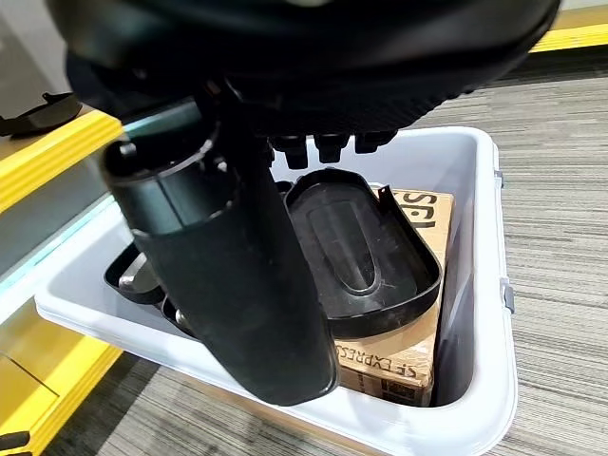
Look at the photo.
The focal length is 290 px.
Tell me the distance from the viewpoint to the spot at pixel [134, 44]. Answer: approximately 1.8 inches
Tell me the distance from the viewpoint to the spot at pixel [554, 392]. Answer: approximately 20.7 inches
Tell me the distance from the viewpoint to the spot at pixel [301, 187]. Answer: approximately 17.1 inches
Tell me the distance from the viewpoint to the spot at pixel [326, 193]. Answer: approximately 16.3 inches
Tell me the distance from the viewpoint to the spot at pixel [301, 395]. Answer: approximately 4.0 inches
